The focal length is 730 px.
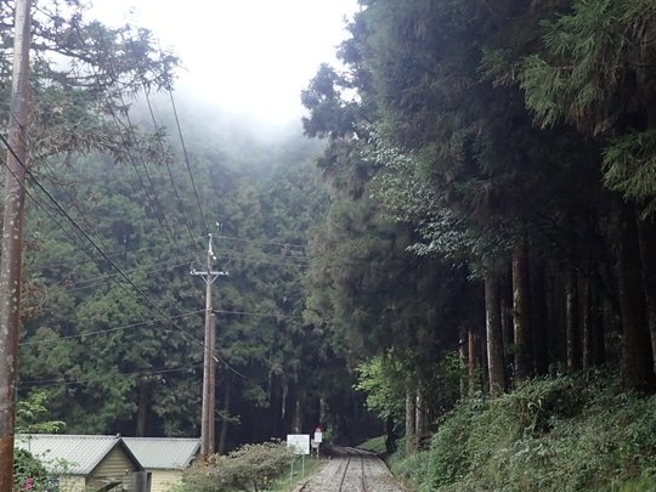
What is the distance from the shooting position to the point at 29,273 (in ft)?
41.7

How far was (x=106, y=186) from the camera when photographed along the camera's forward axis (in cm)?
4715

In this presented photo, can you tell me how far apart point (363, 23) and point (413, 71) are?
191 inches

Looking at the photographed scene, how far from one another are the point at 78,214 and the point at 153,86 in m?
2.43

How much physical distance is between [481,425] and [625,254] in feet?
20.6

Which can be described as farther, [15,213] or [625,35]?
[15,213]

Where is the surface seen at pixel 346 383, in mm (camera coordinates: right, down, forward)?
(1523, 11316, 59359)

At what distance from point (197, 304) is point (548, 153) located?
40225 millimetres

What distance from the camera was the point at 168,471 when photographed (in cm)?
3273

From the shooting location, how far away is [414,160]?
532 inches

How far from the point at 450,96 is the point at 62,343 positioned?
36.3 m

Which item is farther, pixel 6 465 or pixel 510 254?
pixel 510 254

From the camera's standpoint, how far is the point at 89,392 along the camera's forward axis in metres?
42.4

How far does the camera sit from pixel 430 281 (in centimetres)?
2143

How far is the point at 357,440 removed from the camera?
238 feet

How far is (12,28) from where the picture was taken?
11.1m

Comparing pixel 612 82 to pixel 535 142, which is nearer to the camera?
pixel 612 82

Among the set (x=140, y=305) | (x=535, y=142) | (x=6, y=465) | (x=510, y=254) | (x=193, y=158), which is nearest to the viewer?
(x=6, y=465)

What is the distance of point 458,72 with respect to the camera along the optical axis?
10.5m

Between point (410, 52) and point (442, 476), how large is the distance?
38.6 ft

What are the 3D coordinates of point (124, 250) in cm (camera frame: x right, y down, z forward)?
(-1359, 35, 4820)

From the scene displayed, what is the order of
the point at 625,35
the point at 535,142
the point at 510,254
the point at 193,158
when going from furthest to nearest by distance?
the point at 193,158 > the point at 510,254 > the point at 535,142 > the point at 625,35

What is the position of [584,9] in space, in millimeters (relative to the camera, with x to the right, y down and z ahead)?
(2375, -2186, 6907)
